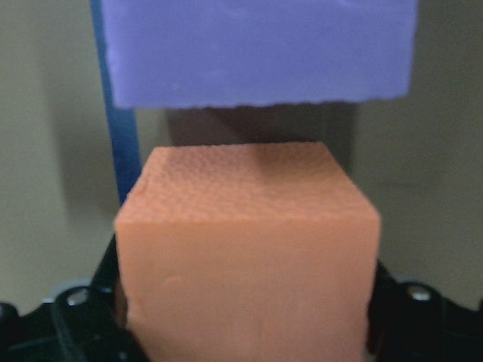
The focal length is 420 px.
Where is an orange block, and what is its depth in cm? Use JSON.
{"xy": [248, 242], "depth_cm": 9.9}
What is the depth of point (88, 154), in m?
0.151
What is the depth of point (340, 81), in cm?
7.9
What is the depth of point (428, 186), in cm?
14.8
